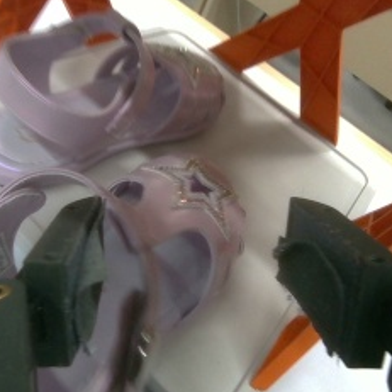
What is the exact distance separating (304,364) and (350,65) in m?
2.028

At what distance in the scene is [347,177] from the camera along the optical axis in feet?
1.039

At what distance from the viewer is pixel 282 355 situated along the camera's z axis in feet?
0.536

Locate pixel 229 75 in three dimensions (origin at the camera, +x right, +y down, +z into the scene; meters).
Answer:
(0.030, -0.111, 0.345)

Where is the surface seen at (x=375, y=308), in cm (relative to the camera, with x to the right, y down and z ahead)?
(3.4, 2.2, 7.4)

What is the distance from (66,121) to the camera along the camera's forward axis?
0.156 metres

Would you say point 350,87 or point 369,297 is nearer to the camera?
point 369,297

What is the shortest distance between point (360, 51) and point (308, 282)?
2.093 meters

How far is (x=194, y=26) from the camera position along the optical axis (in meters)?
0.397

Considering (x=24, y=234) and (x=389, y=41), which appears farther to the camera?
(x=389, y=41)

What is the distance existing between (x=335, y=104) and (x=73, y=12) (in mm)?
219

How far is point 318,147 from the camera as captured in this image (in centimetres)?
33.0

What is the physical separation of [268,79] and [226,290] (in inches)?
9.71

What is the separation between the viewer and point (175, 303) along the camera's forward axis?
0.537ft

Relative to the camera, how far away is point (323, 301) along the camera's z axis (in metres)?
0.086

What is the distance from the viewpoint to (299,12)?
0.303 metres

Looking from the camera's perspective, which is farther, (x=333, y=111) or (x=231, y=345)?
(x=333, y=111)
